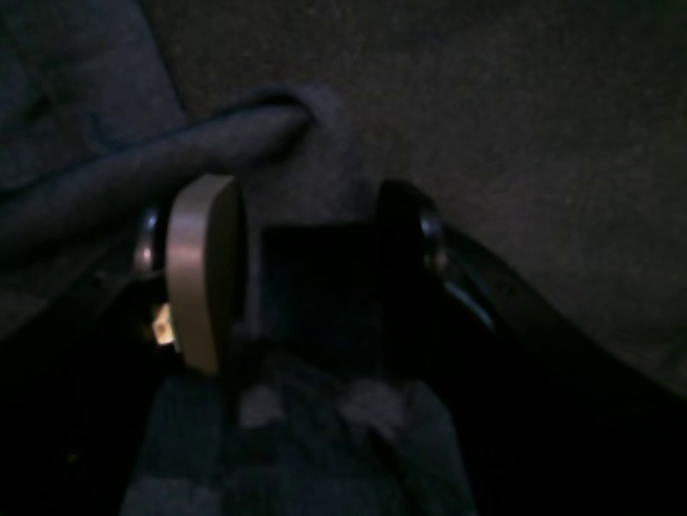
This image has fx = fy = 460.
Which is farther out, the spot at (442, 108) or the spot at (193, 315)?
the spot at (442, 108)
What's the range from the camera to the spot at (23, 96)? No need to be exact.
12 cm
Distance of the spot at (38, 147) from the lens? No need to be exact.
13 cm
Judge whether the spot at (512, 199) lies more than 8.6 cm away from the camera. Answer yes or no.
yes
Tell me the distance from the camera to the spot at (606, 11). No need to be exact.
14 cm
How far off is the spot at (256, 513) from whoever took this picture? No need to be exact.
14 cm
